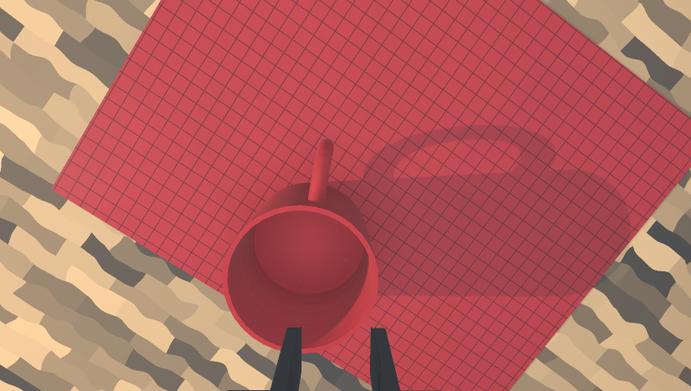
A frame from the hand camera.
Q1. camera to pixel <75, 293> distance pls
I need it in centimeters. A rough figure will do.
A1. Its depth is about 35 cm.

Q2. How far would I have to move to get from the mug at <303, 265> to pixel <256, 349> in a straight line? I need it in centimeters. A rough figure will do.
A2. roughly 8 cm

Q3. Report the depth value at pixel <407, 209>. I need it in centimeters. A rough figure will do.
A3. 34 cm or so.

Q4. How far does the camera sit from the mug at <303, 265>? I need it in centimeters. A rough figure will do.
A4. Roughly 34 cm.

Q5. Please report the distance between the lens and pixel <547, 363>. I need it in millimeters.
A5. Somewhere near 368 mm.

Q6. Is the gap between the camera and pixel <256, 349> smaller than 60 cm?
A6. yes

